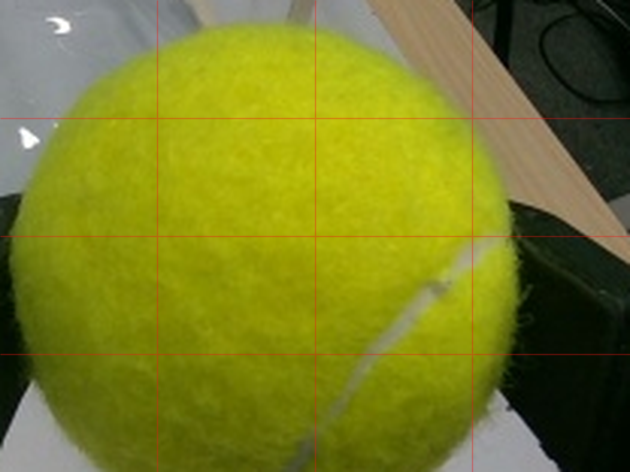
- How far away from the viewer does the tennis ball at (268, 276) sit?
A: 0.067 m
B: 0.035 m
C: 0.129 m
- A
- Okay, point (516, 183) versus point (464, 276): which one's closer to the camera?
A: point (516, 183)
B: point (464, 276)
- B
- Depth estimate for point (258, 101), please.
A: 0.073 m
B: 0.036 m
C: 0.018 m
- A
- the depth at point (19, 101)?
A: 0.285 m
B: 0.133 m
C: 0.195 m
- A
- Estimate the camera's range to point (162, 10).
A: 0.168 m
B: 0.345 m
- B
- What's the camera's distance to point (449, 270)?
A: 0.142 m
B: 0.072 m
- B
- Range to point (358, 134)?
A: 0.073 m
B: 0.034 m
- A
